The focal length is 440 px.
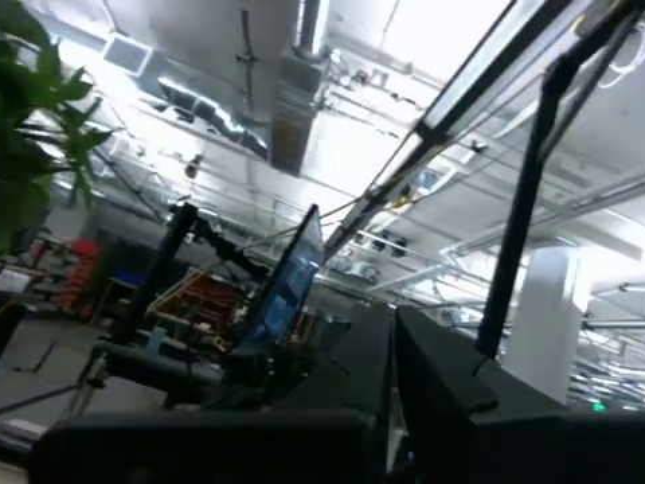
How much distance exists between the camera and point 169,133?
13.467ft

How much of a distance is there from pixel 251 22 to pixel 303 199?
6.407ft

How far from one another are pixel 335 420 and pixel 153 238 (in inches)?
177.39

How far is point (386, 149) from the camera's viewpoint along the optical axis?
122.03 inches

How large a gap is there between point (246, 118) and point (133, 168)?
1439mm

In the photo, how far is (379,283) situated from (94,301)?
2583 mm

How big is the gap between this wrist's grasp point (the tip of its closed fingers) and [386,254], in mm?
4287

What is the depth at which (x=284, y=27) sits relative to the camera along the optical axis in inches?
98.32

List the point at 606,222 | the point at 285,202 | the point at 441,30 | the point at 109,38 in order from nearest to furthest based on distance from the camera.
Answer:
the point at 441,30 < the point at 606,222 < the point at 109,38 < the point at 285,202

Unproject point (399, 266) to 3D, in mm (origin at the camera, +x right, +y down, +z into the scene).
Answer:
(790, 252, 4382)

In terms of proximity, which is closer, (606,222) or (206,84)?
(606,222)

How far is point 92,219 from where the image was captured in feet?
13.232

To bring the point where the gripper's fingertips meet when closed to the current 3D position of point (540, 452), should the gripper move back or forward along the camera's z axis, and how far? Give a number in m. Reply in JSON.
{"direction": "back", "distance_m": 0.071}

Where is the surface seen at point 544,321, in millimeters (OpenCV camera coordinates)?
(1540, 553, 2891)

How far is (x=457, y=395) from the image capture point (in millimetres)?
61

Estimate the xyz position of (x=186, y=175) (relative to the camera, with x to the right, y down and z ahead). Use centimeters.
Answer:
(-133.1, -65.4, 438.7)

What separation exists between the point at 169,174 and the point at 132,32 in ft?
4.728

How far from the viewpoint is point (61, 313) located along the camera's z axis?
3.769m

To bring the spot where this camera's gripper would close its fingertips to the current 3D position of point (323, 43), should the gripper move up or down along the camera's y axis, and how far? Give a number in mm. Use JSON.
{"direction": "up", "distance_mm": 1134}

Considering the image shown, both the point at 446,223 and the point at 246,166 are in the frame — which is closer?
the point at 446,223

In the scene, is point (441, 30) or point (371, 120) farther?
point (371, 120)

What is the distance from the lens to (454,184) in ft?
10.250

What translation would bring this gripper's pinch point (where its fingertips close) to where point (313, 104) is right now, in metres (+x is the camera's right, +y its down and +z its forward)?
(-0.069, -0.896, 2.678)

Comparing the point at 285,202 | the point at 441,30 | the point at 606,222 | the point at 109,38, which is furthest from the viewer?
the point at 285,202

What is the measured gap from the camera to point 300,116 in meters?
2.969

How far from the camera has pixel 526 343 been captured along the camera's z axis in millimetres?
2935

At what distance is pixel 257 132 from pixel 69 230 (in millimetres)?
1874
